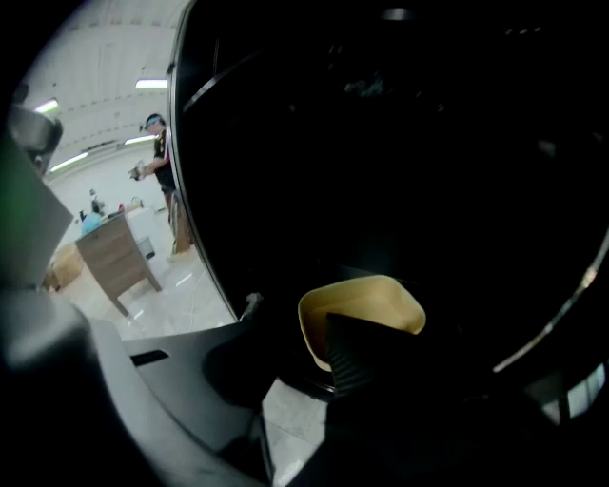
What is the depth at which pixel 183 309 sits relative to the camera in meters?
0.896
